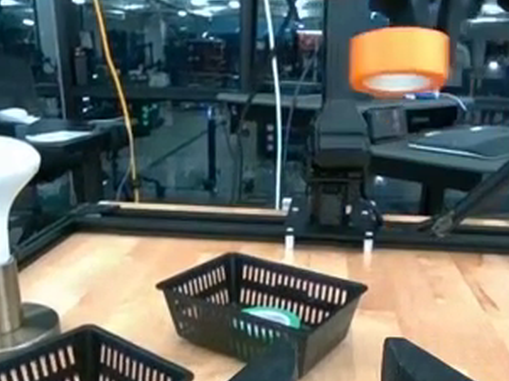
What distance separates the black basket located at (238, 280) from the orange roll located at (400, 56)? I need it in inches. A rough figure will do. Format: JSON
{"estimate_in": 12}
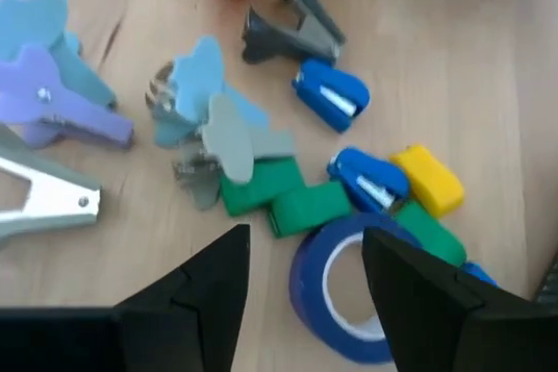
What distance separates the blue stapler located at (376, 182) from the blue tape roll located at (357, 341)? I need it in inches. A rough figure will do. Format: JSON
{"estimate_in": 3}
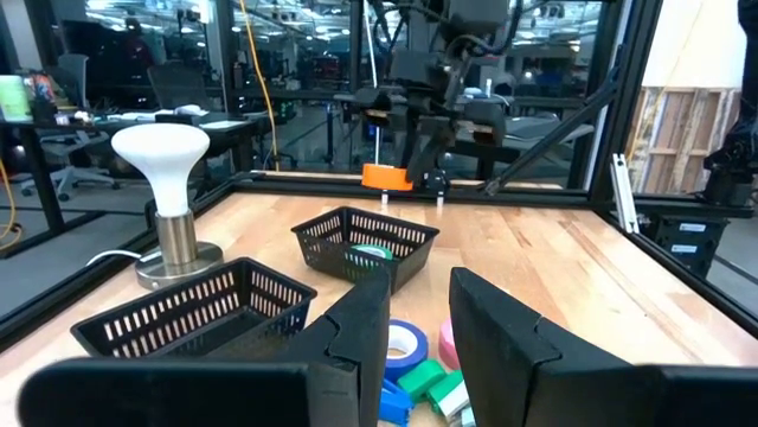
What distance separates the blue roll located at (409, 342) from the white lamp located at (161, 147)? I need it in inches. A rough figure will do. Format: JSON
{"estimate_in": 13}
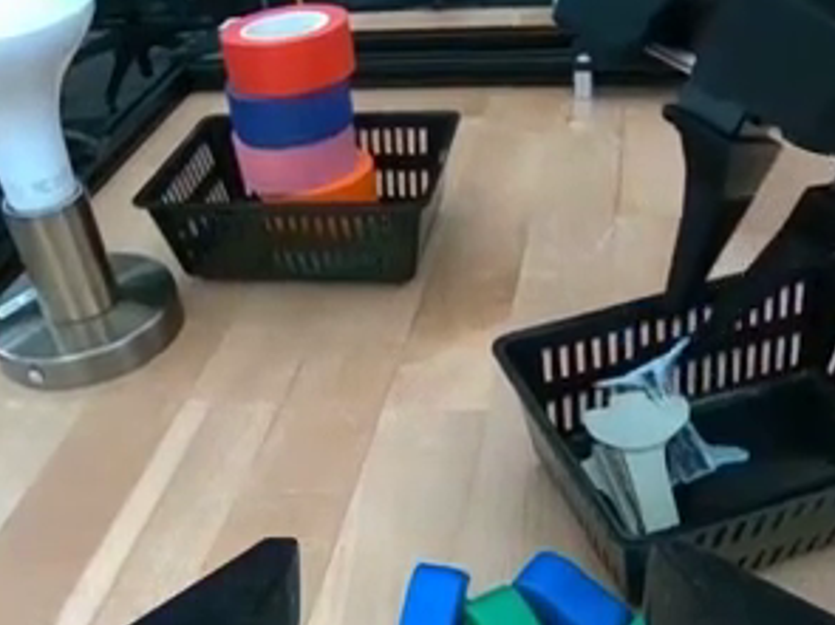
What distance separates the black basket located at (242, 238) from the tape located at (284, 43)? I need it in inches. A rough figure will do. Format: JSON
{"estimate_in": 4}
